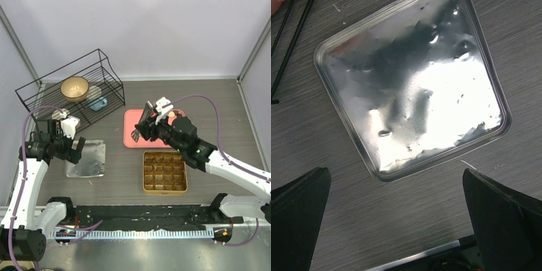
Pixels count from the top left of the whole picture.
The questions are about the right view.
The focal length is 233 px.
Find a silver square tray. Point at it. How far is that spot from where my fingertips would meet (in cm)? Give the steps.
Where the fingertips would meet: pixel (395, 171), depth ≈ 14.9 cm
Silver square tray: pixel (412, 88), depth ≈ 27.6 cm
Ahead = object depth - fingertip depth = 27.6 - 14.9 = 12.7 cm
Right of the fingertips ≈ 1.7 cm
Down from the fingertips ≈ -8.3 cm
Straight-line distance = √(ahead² + right² + down²) = √(12.7² + 1.7² + (-8.3)²) = 15.3 cm
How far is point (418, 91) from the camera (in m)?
0.277
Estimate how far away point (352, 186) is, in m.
0.314
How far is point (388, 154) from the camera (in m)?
0.299
